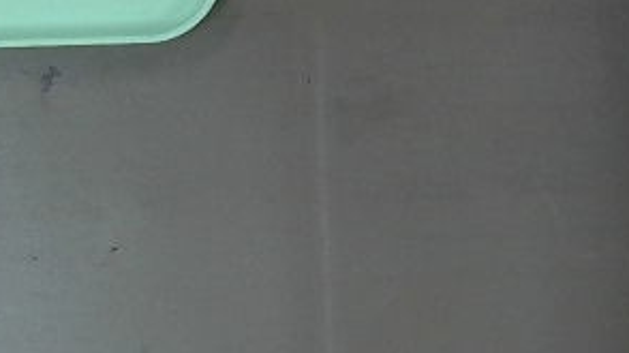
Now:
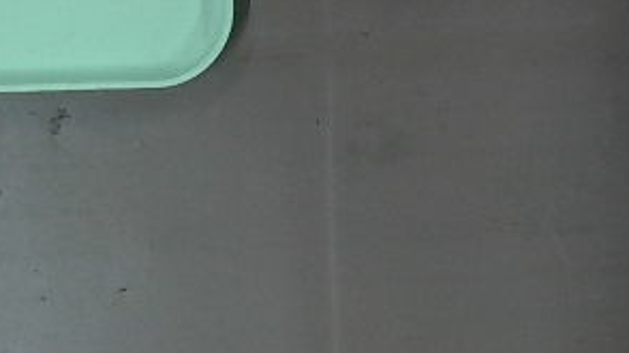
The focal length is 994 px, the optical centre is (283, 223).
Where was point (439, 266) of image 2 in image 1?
[431, 225]
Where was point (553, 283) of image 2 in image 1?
[545, 242]
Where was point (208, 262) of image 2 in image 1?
[200, 220]
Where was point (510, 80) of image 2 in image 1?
[500, 37]
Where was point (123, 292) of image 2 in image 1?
[114, 251]
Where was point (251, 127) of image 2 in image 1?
[242, 84]
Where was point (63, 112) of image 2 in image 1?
[54, 69]
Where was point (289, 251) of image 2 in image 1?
[281, 209]
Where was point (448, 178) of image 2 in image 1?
[439, 136]
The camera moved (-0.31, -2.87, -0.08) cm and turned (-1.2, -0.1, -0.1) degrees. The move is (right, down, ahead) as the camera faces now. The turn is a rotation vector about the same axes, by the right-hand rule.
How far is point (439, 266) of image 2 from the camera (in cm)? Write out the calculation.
Match in image 1: (431, 225)
Lens distortion: small
Corrected for the turn = (431, 225) rotated by (1.2, 0.1, 0.1) degrees = (433, 204)
Disparity in y = 204 − 266 = -62 px
Pixels from centre = 204 − 223 = -19 px
Depth = (focal length × move down − pixels from centre × move ahead) ÷ disparity = (994 × (-2.87) − (-19) × (-0.08)) ÷ (-62) = (-2852.78 − 1.52) ÷ (-62) = -2854.3 ÷ (-62) = 46.0 cm
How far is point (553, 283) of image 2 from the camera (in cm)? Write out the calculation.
Match in image 1: (545, 242)
Lens distortion: small
Corrected for the turn = (545, 242) rotated by (1.2, 0.1, 0.1) degrees = (547, 222)
Disparity in y = 222 − 283 = -61 px
Pixels from centre = 222 − 223 = -1 px
Depth = (focal length × move down − pixels from centre × move ahead) ÷ disparity = (994 × (-2.87) − (-1) × (-0.08)) ÷ (-61) = (-2852.78 − 0.08) ÷ (-61) = -2852.86 ÷ (-61) = 46.8 cm
